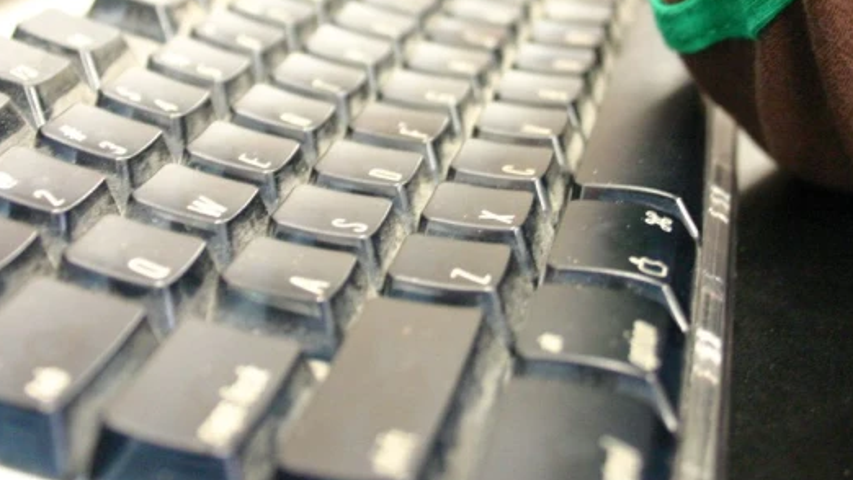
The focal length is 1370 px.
The key with white lettering @ (36, 377) lies at roughly 15 centimetres from the camera.
From where the picture was taken, the spacebar @ (647, 131) is about 22 centimetres away.
The picture puts the black keyboard key @ (378, 425) at a depth of 15 centimetres.
